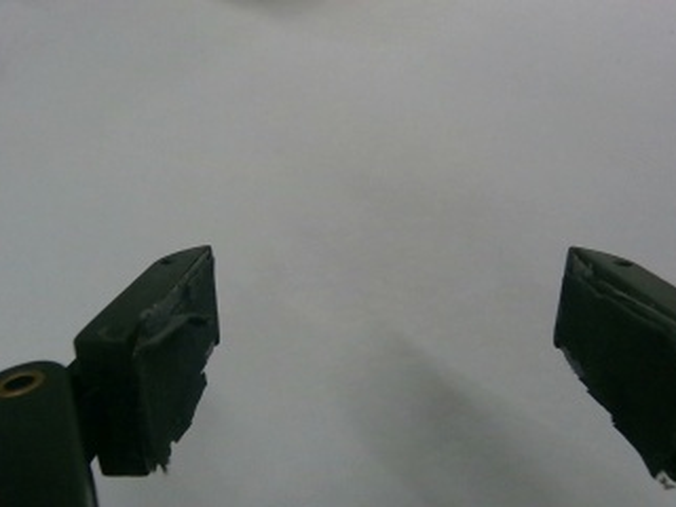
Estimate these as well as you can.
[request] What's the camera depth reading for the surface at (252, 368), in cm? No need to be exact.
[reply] Around 14 cm.
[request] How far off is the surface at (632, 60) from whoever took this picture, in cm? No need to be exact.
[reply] Around 22 cm.
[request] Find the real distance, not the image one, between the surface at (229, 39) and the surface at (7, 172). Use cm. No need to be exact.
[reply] Around 12 cm.
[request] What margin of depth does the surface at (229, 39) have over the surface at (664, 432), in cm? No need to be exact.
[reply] Around 17 cm.
